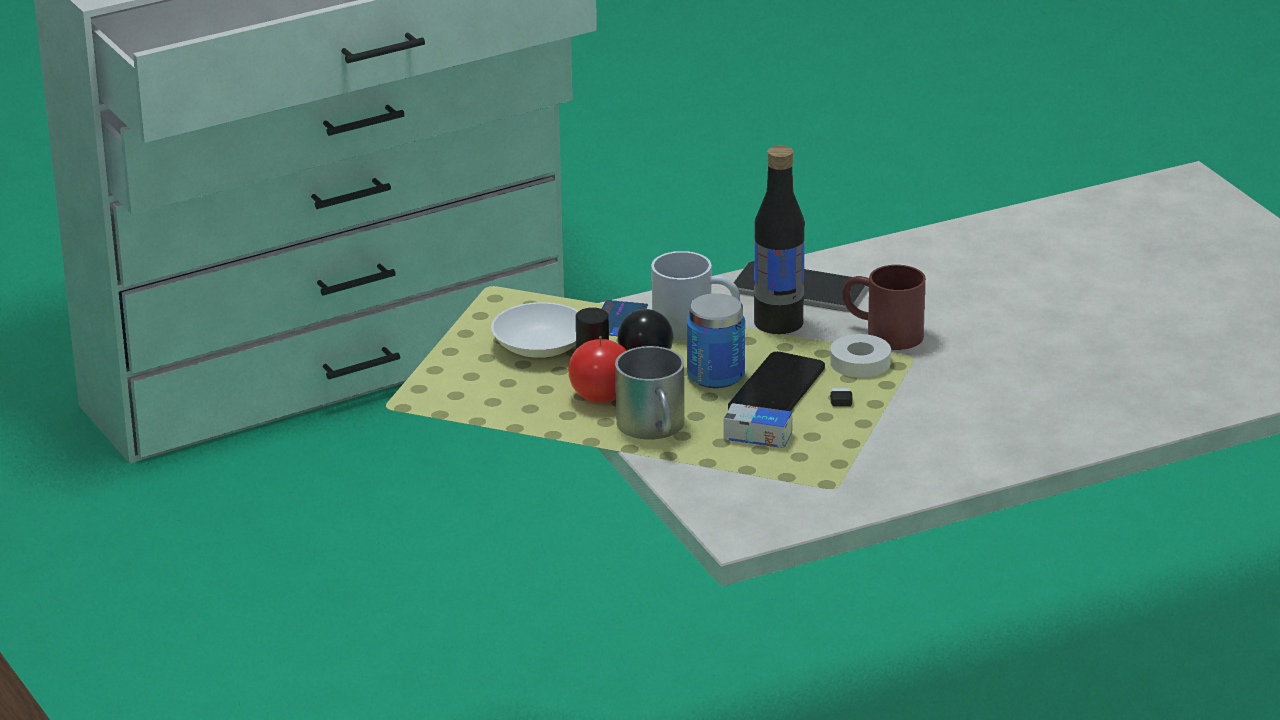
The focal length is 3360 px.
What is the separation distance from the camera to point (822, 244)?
18.195 ft

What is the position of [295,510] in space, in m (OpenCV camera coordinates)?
(-0.497, 0.217, 4.851)

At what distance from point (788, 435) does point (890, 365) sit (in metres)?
0.21

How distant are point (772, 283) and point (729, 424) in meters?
0.26

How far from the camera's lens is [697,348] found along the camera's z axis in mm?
3922

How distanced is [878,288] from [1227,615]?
0.90 metres

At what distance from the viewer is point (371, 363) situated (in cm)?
505.9

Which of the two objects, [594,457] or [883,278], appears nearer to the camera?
[883,278]

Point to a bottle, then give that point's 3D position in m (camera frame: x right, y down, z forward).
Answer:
(779, 250), at (0.166, -0.130, 4.001)

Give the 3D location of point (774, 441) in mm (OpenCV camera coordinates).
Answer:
(153, 93, 3825)

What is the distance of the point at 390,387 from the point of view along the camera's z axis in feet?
16.91

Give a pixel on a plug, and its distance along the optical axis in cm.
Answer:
[841,397], 390.4 cm

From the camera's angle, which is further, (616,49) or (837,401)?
(616,49)

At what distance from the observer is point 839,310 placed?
410.7 centimetres

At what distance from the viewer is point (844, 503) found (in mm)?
3723

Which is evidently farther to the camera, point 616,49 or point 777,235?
point 616,49

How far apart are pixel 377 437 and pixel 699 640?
72.0 cm

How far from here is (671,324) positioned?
4041 millimetres

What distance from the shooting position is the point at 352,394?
16.764ft
